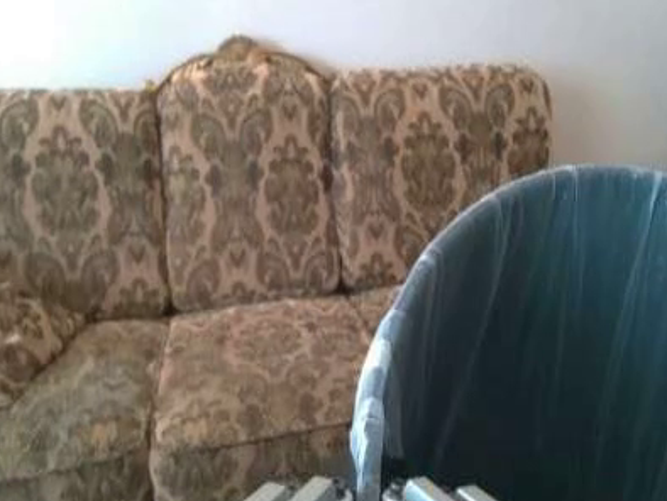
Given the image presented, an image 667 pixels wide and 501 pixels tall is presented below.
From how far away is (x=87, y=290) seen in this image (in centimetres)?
162.8

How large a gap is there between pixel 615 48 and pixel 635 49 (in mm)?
93

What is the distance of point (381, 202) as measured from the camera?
1781 mm

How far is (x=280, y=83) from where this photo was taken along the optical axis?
1.75 m

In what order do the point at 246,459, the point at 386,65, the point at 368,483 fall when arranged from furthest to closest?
the point at 386,65
the point at 246,459
the point at 368,483

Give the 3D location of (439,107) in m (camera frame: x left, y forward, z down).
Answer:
(-0.341, 1.806, -0.346)

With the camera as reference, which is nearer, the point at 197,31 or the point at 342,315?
the point at 342,315

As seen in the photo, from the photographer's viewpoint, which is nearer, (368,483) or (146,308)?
(368,483)

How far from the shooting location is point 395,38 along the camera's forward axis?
2.05 m

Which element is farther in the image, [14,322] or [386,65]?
[386,65]

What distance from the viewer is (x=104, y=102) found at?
165.1 centimetres

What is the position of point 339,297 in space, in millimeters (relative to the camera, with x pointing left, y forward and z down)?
(-17, 1780, 113)

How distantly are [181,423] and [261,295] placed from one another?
1.892 ft

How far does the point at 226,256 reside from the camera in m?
1.72

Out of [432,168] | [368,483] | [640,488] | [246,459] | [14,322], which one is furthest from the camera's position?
[432,168]

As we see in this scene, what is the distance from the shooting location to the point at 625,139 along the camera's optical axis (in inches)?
90.38

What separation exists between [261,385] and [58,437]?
1.431 ft

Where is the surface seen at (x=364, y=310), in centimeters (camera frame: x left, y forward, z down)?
(-9.3, 167.1, 13.7)

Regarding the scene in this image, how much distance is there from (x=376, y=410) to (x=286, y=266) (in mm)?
1551

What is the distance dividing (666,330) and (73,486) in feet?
3.77

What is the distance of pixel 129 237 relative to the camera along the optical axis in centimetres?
166.0

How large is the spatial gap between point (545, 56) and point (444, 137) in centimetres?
65.8

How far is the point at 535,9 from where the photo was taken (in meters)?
2.13
